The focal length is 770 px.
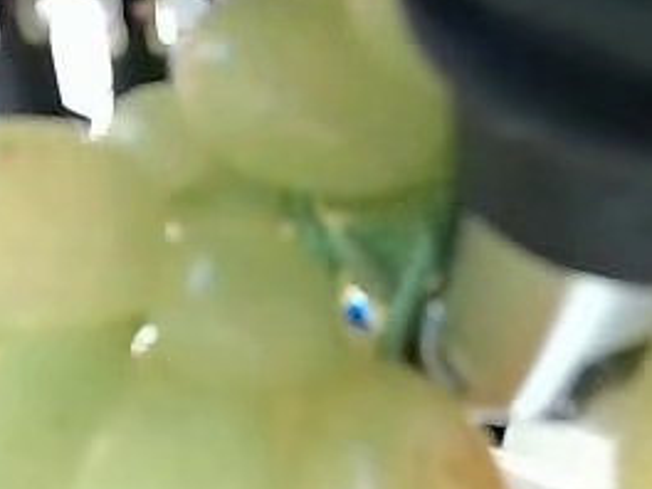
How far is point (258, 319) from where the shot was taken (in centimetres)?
8.3

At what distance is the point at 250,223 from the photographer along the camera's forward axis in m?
0.087

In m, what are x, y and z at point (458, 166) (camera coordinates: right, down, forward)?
(0.011, -0.007, 0.069)

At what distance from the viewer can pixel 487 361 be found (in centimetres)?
8.1

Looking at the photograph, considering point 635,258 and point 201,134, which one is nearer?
point 635,258

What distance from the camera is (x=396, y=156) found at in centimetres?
8.1

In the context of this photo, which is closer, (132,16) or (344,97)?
(344,97)

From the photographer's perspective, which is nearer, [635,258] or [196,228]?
[635,258]

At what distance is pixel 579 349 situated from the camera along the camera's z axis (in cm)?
7.6

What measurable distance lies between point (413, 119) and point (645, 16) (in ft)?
0.100

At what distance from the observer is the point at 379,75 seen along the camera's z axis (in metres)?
0.077

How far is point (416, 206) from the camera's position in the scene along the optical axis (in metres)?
0.084

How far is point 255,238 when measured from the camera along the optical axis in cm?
8.6

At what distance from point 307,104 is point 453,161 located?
17 millimetres

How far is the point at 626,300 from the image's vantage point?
69 mm

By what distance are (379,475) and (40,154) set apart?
0.160 feet

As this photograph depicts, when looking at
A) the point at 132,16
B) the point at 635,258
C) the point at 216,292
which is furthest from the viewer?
the point at 132,16

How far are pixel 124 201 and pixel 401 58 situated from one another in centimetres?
3.3

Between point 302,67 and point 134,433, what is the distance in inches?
1.67

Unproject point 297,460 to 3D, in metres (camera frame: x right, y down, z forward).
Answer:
(-0.003, 0.022, 0.082)

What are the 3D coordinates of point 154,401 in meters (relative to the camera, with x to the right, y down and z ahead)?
(-0.019, 0.017, 0.083)

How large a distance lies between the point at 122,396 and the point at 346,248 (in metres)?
0.030

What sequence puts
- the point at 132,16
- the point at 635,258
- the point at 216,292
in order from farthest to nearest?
the point at 132,16
the point at 216,292
the point at 635,258
